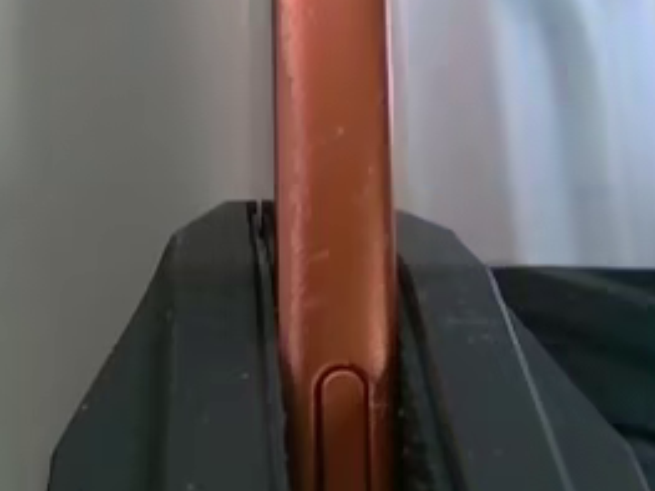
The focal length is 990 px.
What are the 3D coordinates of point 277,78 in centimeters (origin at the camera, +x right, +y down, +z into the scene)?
(-0.4, -1.3, 7.3)

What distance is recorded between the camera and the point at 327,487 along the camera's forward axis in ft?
0.22

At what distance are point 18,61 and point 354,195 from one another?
0.06 m

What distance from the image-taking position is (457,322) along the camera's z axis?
7.3 centimetres

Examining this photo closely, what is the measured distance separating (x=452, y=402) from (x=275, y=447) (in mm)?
12

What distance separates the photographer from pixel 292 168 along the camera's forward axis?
2.79 inches

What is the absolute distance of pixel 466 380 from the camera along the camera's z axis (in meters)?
0.07

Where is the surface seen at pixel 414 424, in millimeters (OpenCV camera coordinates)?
(5, 11, 65)

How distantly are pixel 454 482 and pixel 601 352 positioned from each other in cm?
7.8

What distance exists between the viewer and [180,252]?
80 millimetres

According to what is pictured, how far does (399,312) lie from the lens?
7.6 centimetres

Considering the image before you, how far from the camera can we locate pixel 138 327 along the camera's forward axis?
73 millimetres

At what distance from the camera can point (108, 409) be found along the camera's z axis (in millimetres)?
65

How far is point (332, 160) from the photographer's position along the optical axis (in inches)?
2.79

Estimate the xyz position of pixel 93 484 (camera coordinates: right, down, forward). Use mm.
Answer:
(-14, 15, 60)
